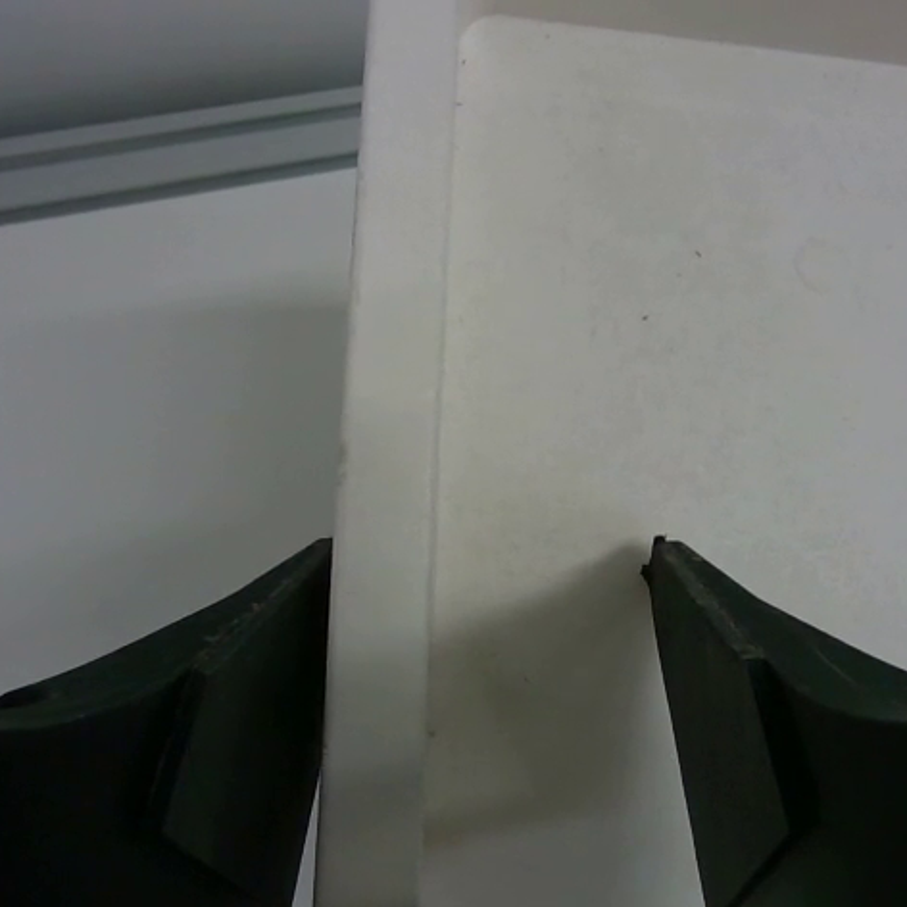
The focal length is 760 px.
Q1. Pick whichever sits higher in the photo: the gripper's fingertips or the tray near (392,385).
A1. the tray near (392,385)

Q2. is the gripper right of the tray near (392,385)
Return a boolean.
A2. true

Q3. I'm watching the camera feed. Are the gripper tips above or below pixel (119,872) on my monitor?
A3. above

